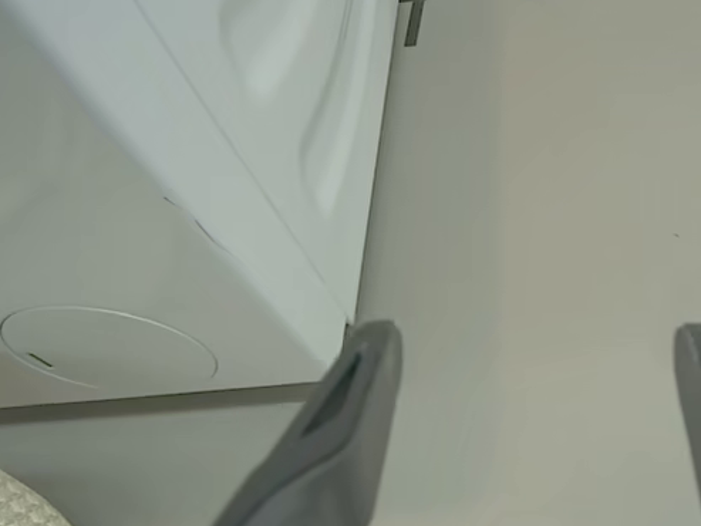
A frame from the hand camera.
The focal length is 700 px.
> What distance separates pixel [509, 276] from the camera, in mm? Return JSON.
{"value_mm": 457}
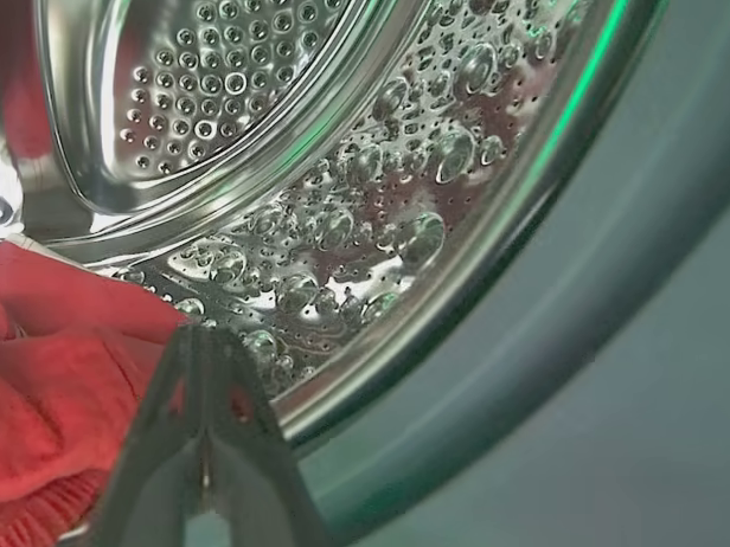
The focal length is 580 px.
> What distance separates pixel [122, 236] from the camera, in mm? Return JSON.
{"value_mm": 371}
